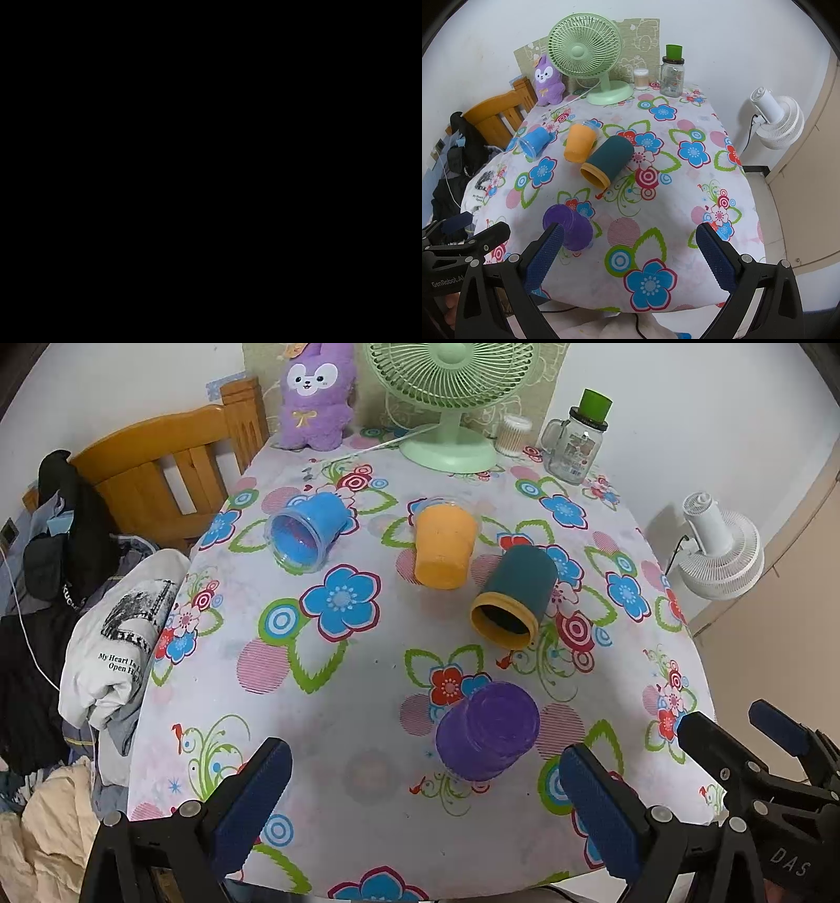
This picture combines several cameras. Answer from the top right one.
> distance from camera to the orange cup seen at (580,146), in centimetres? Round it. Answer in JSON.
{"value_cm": 33}
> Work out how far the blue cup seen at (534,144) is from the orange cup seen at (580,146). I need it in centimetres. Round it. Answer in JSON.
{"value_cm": 14}
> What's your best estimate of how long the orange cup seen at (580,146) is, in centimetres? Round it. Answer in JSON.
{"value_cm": 9}
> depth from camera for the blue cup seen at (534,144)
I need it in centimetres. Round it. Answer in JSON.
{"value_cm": 36}
